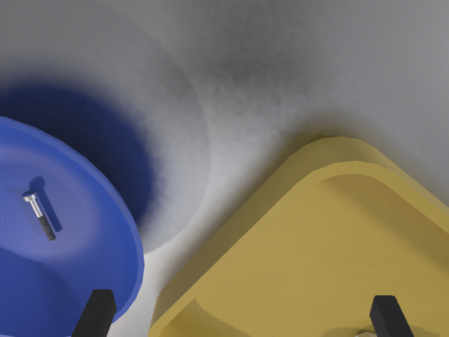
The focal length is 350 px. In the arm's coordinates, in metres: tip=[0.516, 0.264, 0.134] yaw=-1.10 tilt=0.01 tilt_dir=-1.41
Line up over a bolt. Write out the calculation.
Bolt: pixel (38, 212)
Going straight down, the gripper lands at: (240, 182)
Gap right in the picture ≈ -0.107 m
Gap up in the picture ≈ -0.014 m
Picture right, in the arm's axes = (cos(yaw), sin(yaw)) = (cos(-1.10), sin(-1.10)) = (0.454, -0.891)
Picture up, in the arm's axes = (-sin(yaw), cos(yaw)) = (0.891, 0.454)
Move = gap right · picture right + gap up · picture up = -0.107 · (0.454, -0.891) + (-0.014) · (0.891, 0.454) = (-0.061, 0.089) m
Goal = tip + move = (0.516, 0.264) + (-0.061, 0.089) = (0.455, 0.353) m
Length of the move = √((-0.061)² + 0.089²) = 0.108 m
Already lined up (within 0.02 m)? 0.108 ≥ 0.02, so no
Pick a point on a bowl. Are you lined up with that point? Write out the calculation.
Bowl: pixel (79, 227)
Going straight down, the gripper lands at: (240, 182)
Gap right in the picture ≈ -0.091 m
Gap up in the picture ≈ -0.028 m
Picture right, in the arm's axes = (cos(yaw), sin(yaw)) = (cos(-1.10), sin(-1.10)) = (0.454, -0.891)
Picture up, in the arm's axes = (-sin(yaw), cos(yaw)) = (0.891, 0.454)
Move = gap right · picture right + gap up · picture up = -0.091 · (0.454, -0.891) + (-0.028) · (0.891, 0.454) = (-0.066, 0.068) m
Goal = tip + move = (0.516, 0.264) + (-0.066, 0.068) = (0.450, 0.332) m
Length of the move = √((-0.066)² + 0.068²) = 0.095 m
Lined up (within 0.02 m)? 0.095 ≥ 0.02, so no
